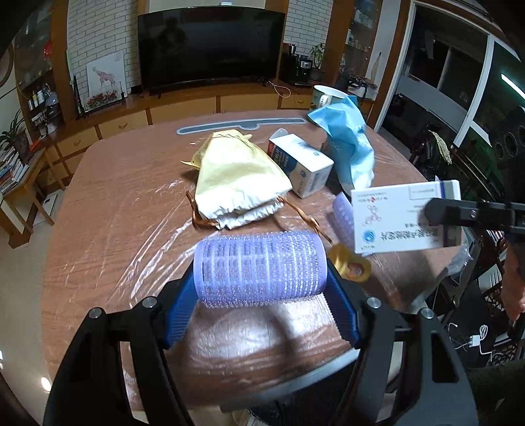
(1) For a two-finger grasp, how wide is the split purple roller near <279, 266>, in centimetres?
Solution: 3.8 centimetres.
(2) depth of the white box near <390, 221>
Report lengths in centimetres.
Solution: 13.3 centimetres.
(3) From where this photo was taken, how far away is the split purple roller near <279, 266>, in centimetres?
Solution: 9.5 centimetres.
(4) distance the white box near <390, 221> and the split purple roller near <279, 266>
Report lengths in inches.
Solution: 4.0 inches.
